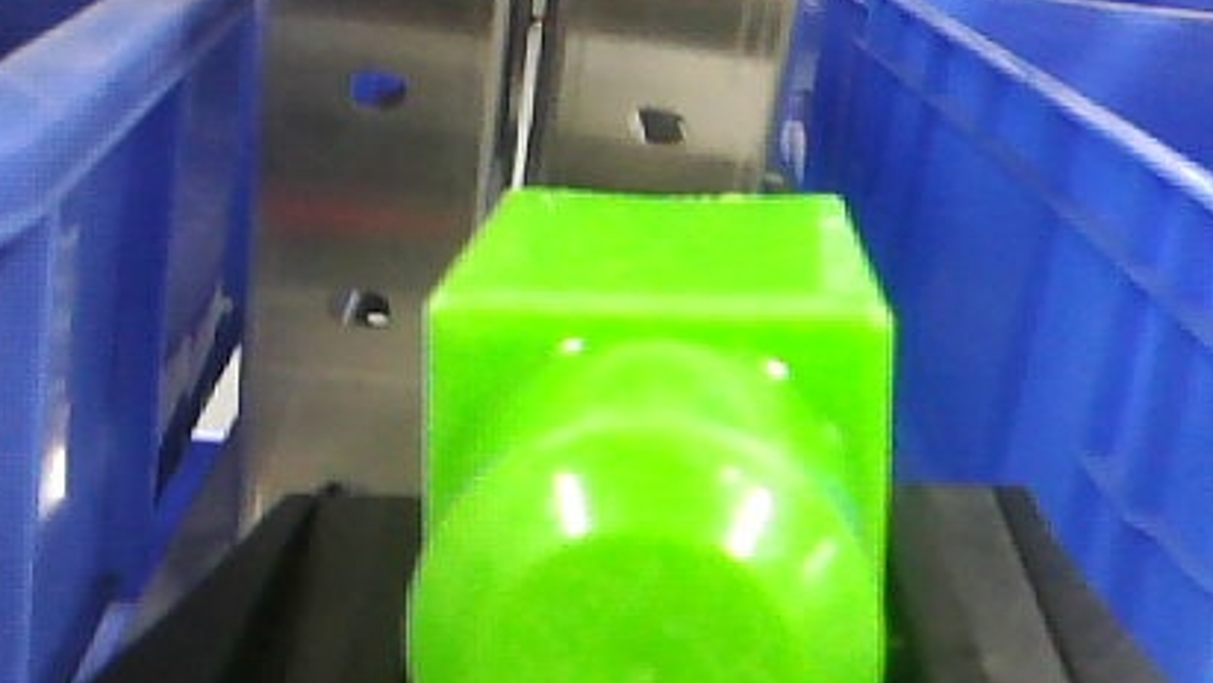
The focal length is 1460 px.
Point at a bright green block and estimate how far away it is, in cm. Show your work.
Location: (646, 628)
Edges: (423, 565), (882, 577)
Apparent size = sqrt((882 - 423)**2 + (577 - 565)**2) = 459 px
Actual size ~ 2.8 cm
Depth = focal length * actual size / apparent size = 1460 * 2.8 / 459 = 8.9 cm
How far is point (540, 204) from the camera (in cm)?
11.8
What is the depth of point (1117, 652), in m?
0.090
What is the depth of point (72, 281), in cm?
26.5
